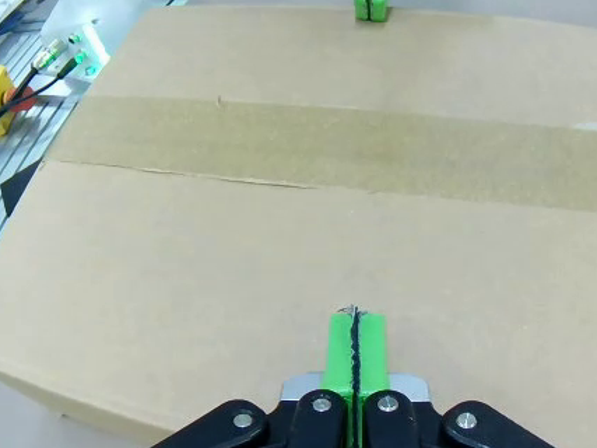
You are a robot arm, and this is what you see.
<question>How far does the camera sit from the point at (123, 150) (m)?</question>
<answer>0.23</answer>
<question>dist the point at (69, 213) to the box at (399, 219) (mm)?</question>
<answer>141</answer>
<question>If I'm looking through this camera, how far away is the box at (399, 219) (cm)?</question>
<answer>19</answer>
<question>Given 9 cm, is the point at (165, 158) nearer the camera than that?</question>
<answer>No</answer>
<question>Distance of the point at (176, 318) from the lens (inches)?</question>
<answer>7</answer>
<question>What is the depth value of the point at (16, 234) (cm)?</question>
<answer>20</answer>
